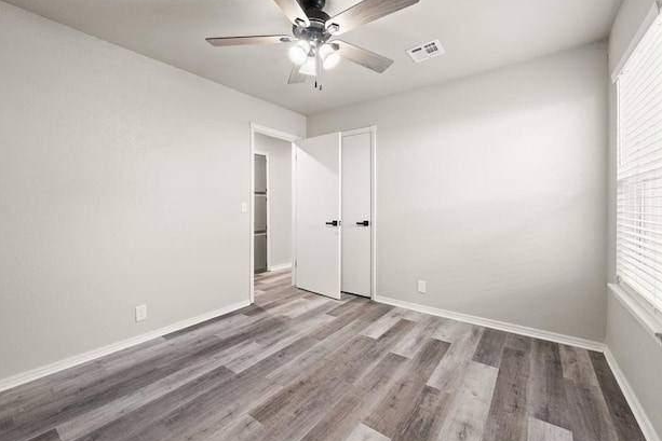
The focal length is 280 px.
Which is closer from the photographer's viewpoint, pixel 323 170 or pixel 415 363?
pixel 415 363

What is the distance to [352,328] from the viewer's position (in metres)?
2.76

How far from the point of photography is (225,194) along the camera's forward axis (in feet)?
10.2

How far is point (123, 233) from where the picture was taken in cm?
235

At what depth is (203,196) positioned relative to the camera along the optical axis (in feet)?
9.52

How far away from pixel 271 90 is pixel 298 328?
2.58 m

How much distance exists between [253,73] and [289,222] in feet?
10.6

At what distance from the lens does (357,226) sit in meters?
3.68

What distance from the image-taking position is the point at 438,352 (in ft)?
7.64

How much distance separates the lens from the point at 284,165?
18.0 ft

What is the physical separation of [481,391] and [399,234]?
179cm

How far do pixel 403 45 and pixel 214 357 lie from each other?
293cm

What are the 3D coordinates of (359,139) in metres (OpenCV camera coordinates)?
(0.36, -1.04, 3.65)

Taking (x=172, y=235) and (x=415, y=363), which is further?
(x=172, y=235)

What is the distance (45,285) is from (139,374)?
0.92m

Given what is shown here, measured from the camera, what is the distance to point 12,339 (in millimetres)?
1845

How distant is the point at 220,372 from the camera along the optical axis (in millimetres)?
2025

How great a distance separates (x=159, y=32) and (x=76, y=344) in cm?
244

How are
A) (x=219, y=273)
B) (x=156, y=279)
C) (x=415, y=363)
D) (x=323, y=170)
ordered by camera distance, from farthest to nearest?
(x=323, y=170) → (x=219, y=273) → (x=156, y=279) → (x=415, y=363)

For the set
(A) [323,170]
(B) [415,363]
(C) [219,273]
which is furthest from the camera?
(A) [323,170]

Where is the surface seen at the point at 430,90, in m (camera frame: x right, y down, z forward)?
(1.08, -1.43, 3.11)

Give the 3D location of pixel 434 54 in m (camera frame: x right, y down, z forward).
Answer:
(0.88, -1.42, 2.44)
